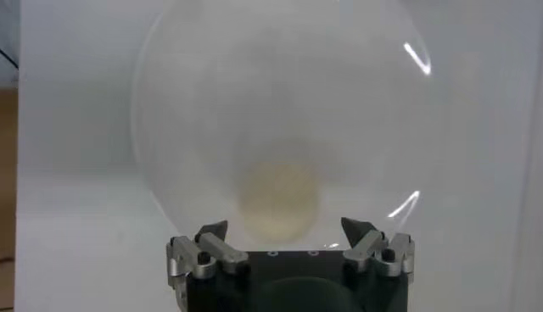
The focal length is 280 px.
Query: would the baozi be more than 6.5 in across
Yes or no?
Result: No
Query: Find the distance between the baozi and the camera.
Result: 11.6 in
